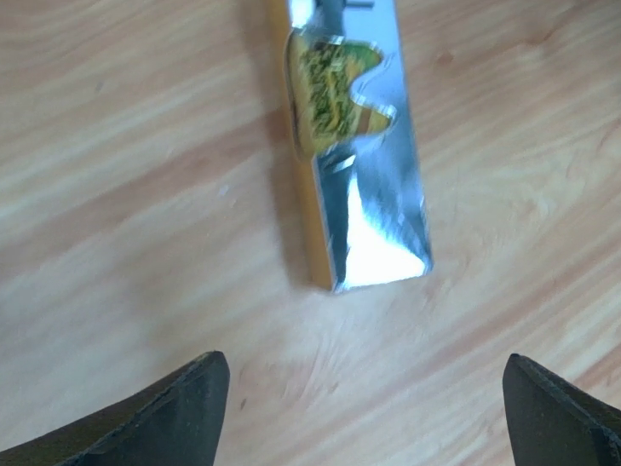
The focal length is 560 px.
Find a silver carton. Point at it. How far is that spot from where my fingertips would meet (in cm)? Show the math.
Where the fingertips would meet: pixel (365, 372), depth ≈ 14.9 cm
Silver carton: pixel (360, 155), depth ≈ 22.6 cm
Forward = object depth - fingertip depth = 22.6 - 14.9 = 7.7 cm
Right of the fingertips ≈ -0.2 cm
Down from the fingertips ≈ -7.9 cm
Straight-line distance = sqrt(forward^2 + right^2 + down^2) = sqrt(7.7^2 + (-0.2)^2 + (-7.9)^2) = 11.0 cm
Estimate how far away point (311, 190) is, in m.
0.231
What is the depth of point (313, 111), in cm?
22.0
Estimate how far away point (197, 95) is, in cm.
24.2
